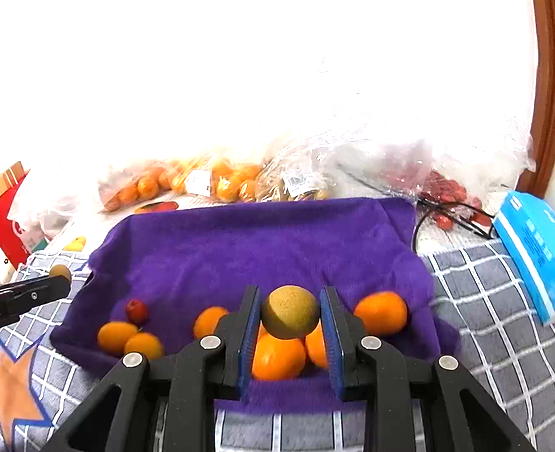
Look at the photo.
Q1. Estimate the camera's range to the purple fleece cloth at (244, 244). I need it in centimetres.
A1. 29.5 centimetres

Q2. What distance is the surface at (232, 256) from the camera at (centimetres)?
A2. 28.3 centimetres

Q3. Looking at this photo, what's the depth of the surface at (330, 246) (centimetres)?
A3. 27.5 centimetres

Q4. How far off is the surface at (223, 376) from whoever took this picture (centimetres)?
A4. 6.7 centimetres

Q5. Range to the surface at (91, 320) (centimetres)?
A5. 20.3 centimetres

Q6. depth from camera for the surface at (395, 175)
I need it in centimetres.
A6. 29.2 centimetres

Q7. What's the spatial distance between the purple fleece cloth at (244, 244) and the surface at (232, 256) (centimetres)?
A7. 2.1 centimetres

